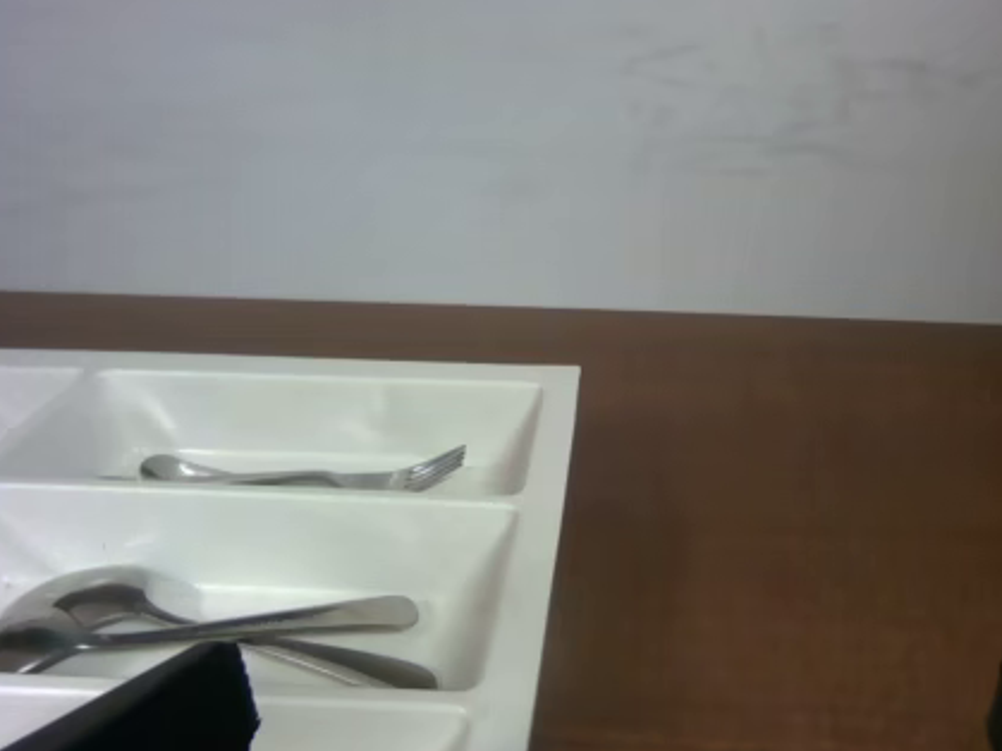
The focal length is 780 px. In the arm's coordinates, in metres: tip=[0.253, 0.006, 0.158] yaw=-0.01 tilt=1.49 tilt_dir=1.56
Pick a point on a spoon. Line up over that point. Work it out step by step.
Spoon: pixel (32, 642)
Going straight down, the gripper lands: below the picture
Gap right in the picture ~ -0.224 m
Gap up in the picture ~ 0.147 m
Picture right, in the arm's axes = (cos(yaw), sin(yaw)) = (cos(-0.01), sin(-0.01)) = (1.000, -0.010)
Picture up, in the arm's axes = (-sin(yaw), cos(yaw)) = (0.010, 1.000)
Move = gap right * picture right + gap up * picture up = -0.224 * (1.000, -0.010) + 0.147 * (0.010, 1.000) = (-0.223, 0.149) m
Goal = tip + move = (0.253, 0.006) + (-0.223, 0.149) = (0.030, 0.155) m
Distance to move = sqrt((-0.223)**2 + 0.149**2) = 0.268 m
Lined up before the move (within 0.02 m)? 0.268 >= 0.02, so no
